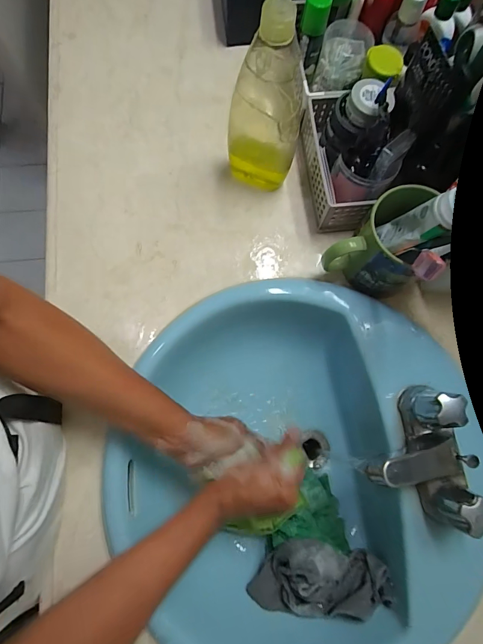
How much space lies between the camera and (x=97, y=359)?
1.063 ft

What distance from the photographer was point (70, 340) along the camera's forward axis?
0.31 m

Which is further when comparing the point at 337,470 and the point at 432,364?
the point at 337,470

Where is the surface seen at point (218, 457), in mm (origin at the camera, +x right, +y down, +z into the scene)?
(-25, 149, 396)

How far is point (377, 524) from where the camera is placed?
1.588ft

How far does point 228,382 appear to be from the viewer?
0.54 meters

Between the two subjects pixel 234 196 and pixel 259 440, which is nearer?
pixel 259 440

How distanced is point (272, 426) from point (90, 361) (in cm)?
32.3

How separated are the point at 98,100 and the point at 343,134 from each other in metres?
0.38

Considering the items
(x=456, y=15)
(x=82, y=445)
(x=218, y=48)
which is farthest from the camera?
(x=218, y=48)

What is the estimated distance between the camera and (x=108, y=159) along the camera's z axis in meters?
0.53

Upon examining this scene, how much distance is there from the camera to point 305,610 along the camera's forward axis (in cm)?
43.7

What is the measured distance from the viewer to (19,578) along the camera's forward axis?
30.4cm

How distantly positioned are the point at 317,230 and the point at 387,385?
238mm

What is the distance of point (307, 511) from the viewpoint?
48.0 cm

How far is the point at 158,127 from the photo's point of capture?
55.1 centimetres

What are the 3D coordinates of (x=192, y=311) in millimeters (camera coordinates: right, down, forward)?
(-64, -14, 464)

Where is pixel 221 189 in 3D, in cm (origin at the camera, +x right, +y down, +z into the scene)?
(-2.9, -19.6, 52.6)

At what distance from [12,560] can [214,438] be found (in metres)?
0.20

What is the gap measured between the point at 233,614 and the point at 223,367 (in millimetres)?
295

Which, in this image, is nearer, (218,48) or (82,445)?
(82,445)

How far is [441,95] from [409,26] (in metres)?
0.21

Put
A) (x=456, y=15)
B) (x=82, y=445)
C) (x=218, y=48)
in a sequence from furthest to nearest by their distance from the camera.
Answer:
(x=218, y=48) > (x=456, y=15) > (x=82, y=445)
